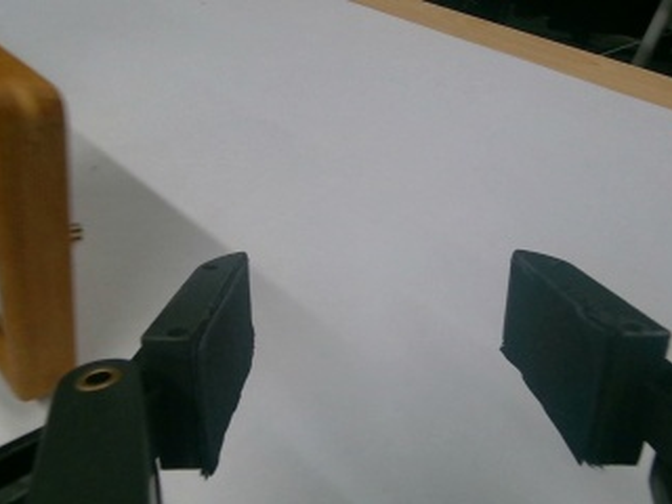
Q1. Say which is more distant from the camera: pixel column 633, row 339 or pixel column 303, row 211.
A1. pixel column 303, row 211

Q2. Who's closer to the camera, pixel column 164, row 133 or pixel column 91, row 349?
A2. pixel column 91, row 349

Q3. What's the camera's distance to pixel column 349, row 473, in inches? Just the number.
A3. 6.6

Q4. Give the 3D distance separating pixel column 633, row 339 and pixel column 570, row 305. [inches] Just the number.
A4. 0.5

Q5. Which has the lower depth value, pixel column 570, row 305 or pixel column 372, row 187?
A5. pixel column 570, row 305

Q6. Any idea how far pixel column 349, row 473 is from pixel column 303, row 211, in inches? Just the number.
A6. 5.5

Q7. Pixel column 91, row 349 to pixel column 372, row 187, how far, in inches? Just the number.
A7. 6.6

